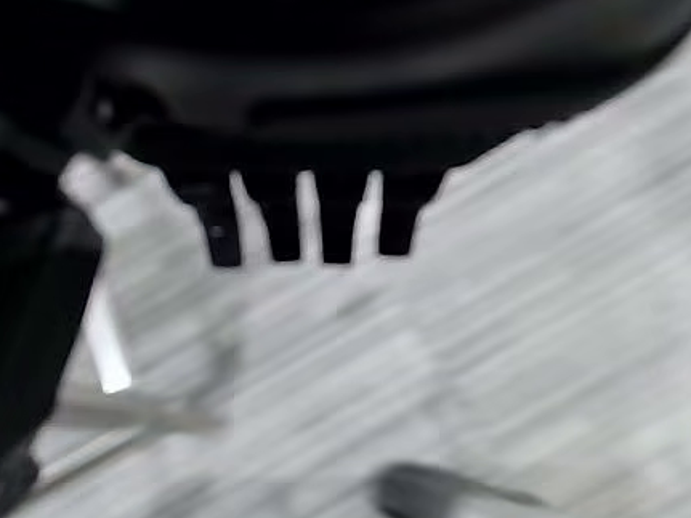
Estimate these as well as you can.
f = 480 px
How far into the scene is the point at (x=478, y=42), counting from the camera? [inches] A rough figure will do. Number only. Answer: 2
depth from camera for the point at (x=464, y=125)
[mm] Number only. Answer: 66
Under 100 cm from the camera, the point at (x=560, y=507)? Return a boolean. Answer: true
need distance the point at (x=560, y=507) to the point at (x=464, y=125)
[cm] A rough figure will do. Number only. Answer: 62
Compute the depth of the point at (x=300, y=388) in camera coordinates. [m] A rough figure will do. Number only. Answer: 0.66
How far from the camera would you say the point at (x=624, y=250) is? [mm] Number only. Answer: 620
